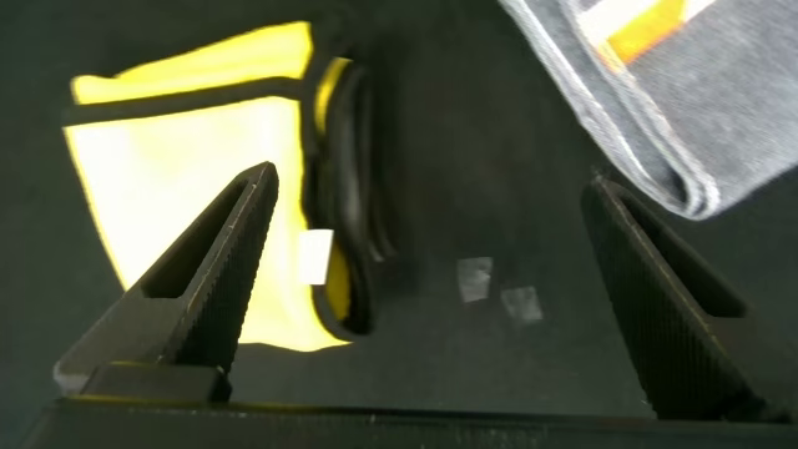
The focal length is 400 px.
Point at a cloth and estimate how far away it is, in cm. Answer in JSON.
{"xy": [675, 69], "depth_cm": 21.8}
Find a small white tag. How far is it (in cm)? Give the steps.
Pixel: (314, 245)
Edges: (312, 284), (316, 230)
Apparent size = √((316 - 312)² + (284 - 230)²) = 54 px
Real size ≈ 2.3 cm
Distance = focal length · real size / apparent size = 400 · 2.3 / 54 = 17.0 cm
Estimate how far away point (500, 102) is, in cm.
22.9
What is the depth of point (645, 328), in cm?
8.8
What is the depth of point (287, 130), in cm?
19.1
